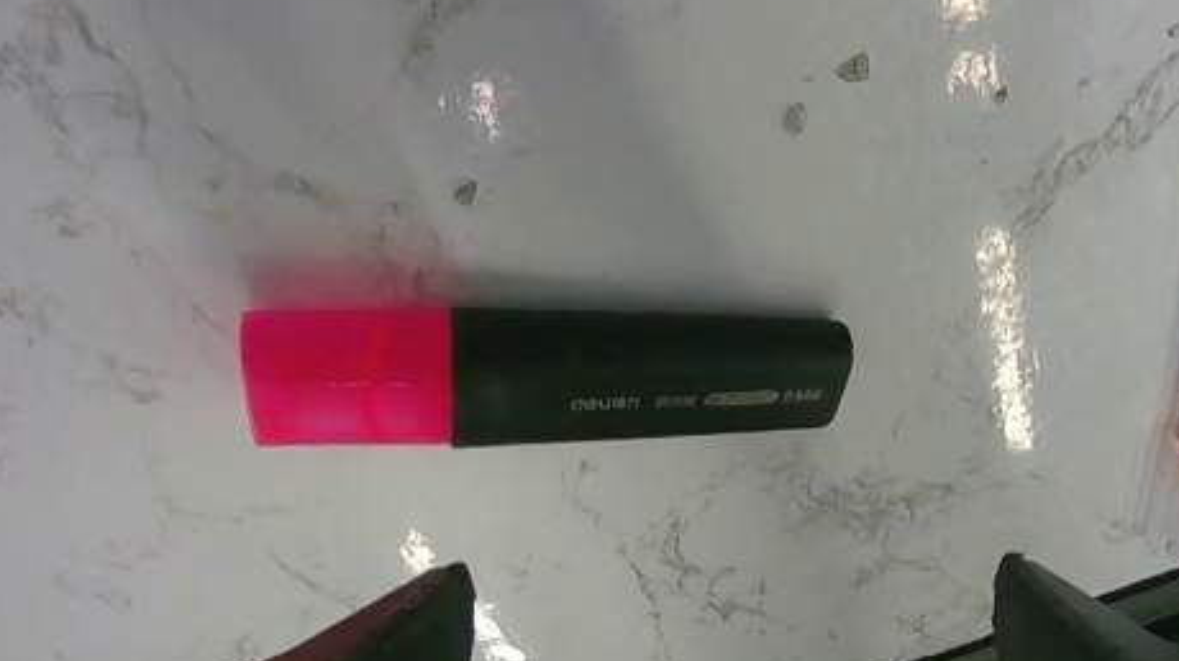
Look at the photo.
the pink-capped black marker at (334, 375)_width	0.9 inches
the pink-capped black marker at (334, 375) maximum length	4.1 inches
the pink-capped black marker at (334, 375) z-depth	6.4 inches
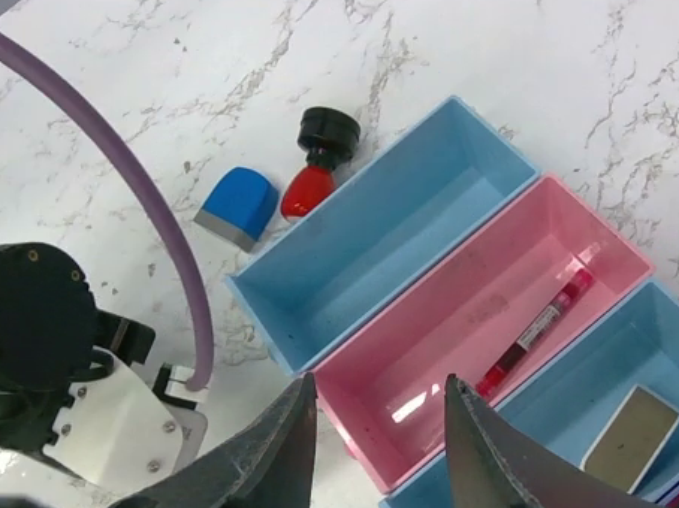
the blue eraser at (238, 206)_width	1.8 inches
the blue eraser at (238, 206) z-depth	15.9 inches
